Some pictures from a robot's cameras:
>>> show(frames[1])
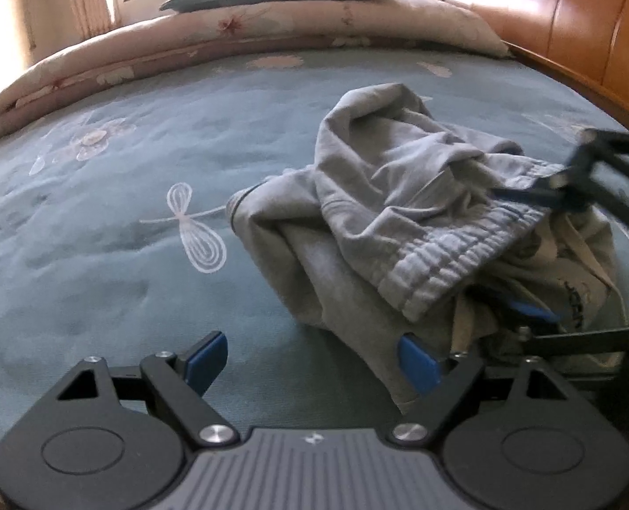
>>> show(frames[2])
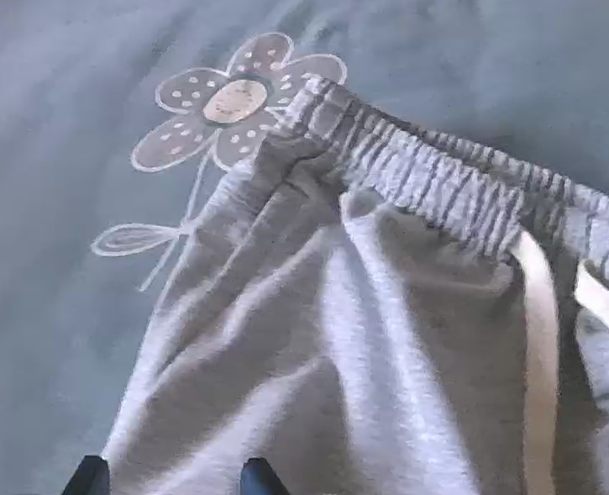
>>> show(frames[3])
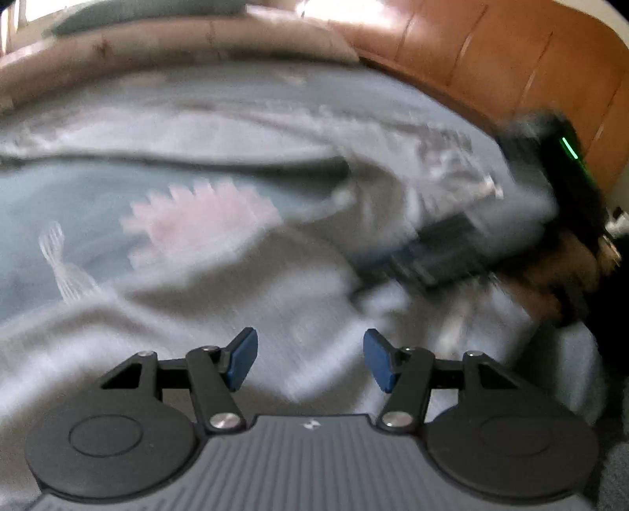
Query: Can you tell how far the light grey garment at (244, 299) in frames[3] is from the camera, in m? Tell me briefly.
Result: Roughly 0.202 m.
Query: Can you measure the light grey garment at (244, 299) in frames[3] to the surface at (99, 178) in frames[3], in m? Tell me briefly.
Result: Around 0.245 m, point to point.
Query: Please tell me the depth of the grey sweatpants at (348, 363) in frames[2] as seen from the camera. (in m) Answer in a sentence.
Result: It's roughly 0.261 m from the lens.
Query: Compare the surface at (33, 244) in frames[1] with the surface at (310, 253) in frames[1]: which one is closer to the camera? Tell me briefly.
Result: the surface at (310, 253) in frames[1]
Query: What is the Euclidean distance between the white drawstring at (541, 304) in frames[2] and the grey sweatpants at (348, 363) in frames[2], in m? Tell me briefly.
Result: Around 0.090 m, point to point.
